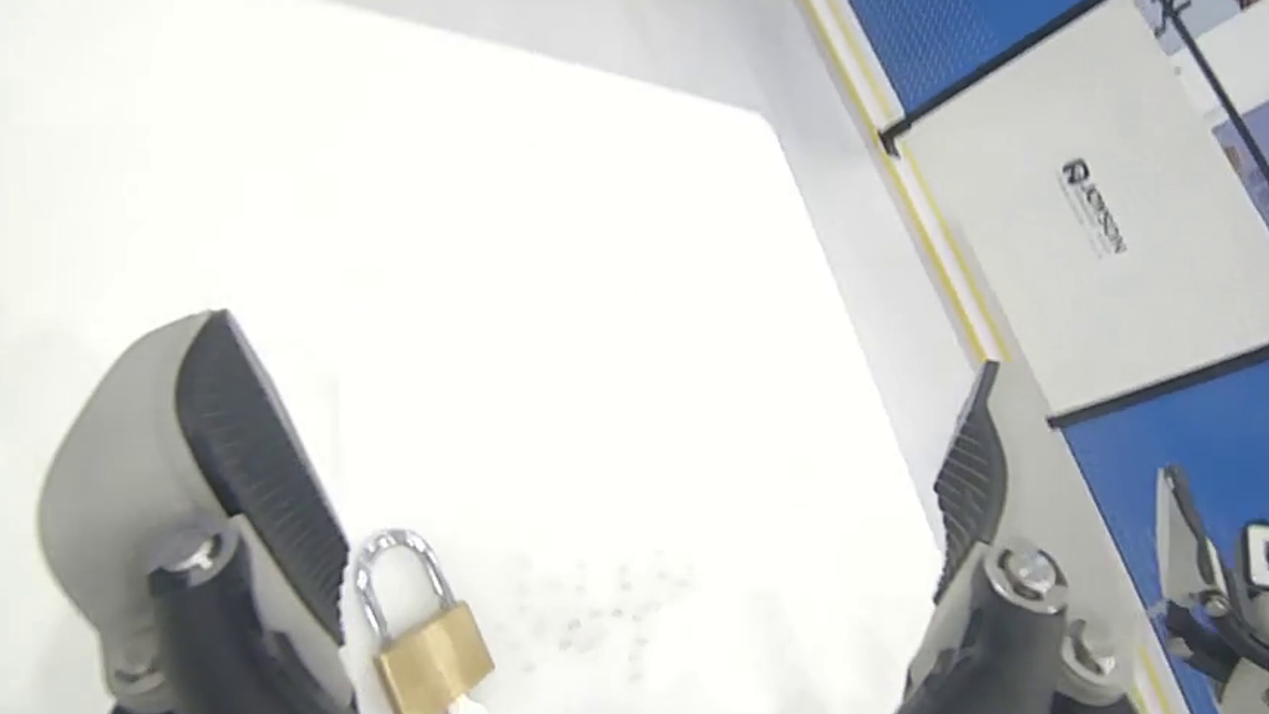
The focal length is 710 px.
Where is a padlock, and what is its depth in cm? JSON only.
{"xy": [430, 670], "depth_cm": 28.6}
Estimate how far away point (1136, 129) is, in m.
2.445
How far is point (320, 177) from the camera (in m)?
0.350
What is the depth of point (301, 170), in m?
0.344
